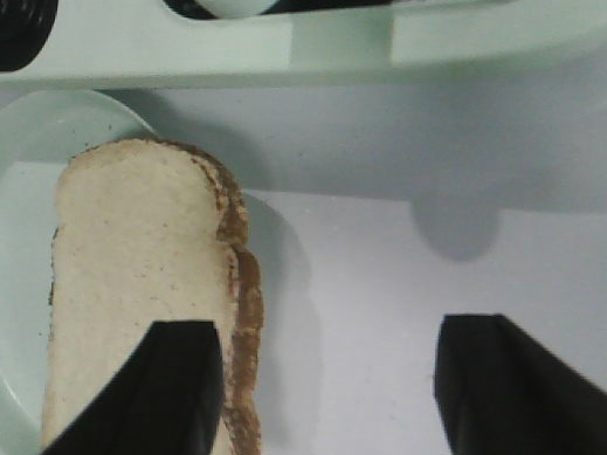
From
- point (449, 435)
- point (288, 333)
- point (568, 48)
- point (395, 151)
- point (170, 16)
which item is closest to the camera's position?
point (449, 435)

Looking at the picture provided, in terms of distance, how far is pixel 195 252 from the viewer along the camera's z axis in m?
0.211

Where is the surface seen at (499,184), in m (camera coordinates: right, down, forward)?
(0.069, -0.015, 0.200)

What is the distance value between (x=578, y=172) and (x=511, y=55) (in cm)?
6.5

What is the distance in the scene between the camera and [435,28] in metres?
0.151

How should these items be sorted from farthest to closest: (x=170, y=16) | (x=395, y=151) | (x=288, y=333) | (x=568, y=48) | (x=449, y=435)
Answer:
(x=288, y=333) > (x=395, y=151) > (x=170, y=16) > (x=568, y=48) > (x=449, y=435)

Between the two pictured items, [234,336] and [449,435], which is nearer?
[449,435]

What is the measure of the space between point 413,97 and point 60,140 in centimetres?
18.3

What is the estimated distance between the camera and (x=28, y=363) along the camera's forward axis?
31.1 centimetres

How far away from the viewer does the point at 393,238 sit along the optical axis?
0.219 metres

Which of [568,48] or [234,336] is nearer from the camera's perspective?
[568,48]

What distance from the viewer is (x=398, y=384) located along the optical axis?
218 mm

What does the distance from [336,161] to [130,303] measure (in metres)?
0.098

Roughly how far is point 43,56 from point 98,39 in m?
0.031

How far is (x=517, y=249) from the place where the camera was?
19.8 cm

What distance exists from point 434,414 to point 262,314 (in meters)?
0.072

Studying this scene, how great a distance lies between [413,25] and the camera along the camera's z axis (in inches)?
6.05

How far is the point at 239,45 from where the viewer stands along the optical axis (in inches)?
7.12

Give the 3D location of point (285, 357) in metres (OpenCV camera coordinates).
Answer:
(-0.007, 0.053, 0.241)

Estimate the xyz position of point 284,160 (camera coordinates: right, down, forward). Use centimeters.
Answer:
(-0.8, -2.8, 24.1)

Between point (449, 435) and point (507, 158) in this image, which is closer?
point (449, 435)

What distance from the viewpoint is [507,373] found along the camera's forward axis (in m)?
0.090

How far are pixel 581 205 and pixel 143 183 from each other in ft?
0.519
